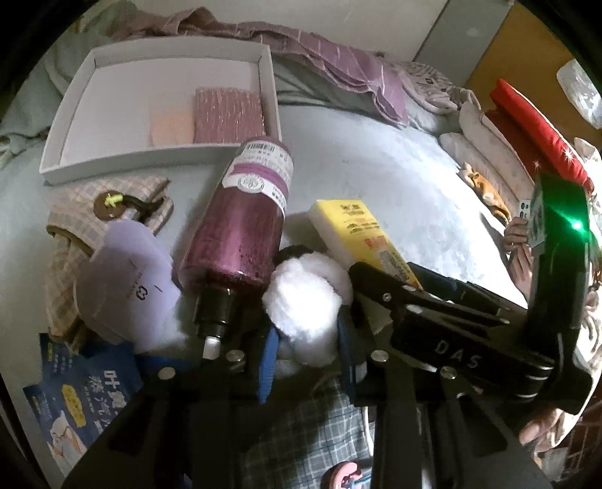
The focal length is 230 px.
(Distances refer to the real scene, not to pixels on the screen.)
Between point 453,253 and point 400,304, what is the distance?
0.694 ft

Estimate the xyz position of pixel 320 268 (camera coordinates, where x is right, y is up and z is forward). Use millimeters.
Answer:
(8, -9, 134)

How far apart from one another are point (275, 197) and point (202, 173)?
0.098m

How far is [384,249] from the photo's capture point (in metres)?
0.162

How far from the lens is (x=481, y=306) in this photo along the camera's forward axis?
12.8 centimetres

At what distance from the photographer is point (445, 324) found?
0.257 ft

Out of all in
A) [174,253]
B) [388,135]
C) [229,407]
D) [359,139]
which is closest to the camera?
[229,407]

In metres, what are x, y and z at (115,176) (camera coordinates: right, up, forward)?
(-0.179, 0.071, 0.154)

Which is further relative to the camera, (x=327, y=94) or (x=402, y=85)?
(x=402, y=85)

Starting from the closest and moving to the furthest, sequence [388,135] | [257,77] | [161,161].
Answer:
[161,161]
[257,77]
[388,135]

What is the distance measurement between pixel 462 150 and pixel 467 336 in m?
0.777

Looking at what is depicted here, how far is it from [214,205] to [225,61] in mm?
272

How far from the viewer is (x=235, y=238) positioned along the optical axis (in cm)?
11.5

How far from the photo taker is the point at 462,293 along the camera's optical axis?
15.2 cm

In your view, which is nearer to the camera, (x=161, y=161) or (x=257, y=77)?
(x=161, y=161)

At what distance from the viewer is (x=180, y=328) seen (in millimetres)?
118

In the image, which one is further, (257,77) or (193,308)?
(257,77)

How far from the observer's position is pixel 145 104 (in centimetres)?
17.7

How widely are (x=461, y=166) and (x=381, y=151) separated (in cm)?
44.4

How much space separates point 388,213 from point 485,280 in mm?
190

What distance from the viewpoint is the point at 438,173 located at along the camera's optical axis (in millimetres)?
427

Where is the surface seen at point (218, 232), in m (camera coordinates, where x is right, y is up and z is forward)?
(-0.045, 0.010, 0.113)

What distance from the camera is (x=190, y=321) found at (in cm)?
12.3
